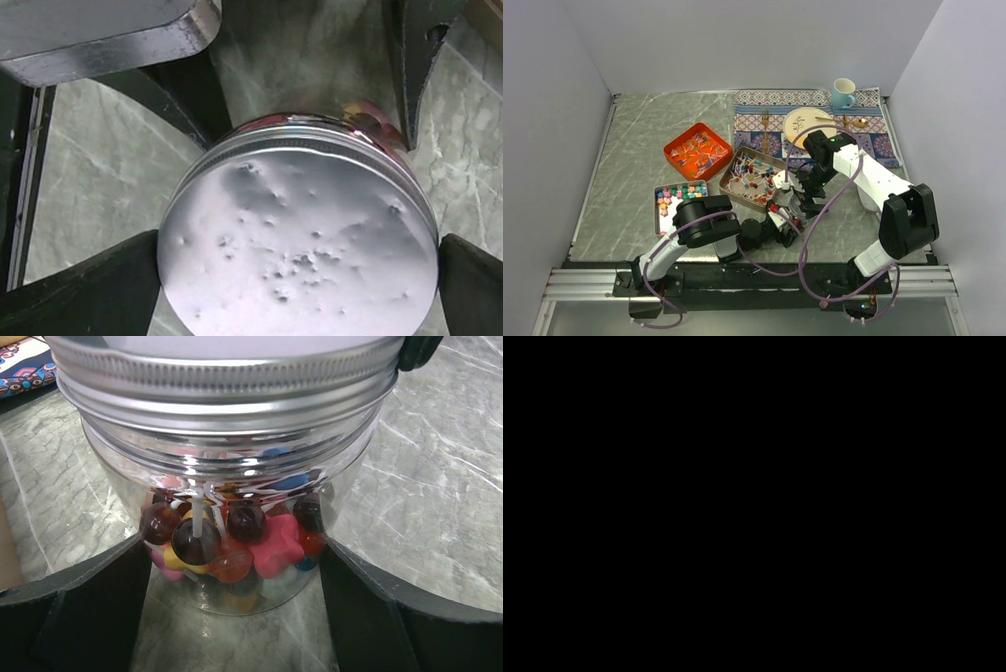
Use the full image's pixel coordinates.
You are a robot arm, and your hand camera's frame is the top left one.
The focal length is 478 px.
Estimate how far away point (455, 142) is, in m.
0.229
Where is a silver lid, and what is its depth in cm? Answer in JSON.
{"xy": [298, 273], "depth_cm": 13.7}
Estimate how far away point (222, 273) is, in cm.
13.8
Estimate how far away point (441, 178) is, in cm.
23.5
